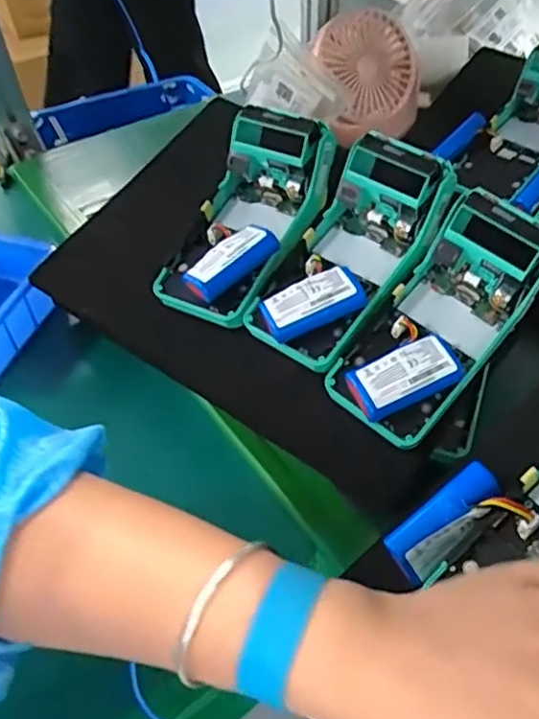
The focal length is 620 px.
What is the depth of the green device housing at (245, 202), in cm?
46.3
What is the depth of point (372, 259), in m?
0.410
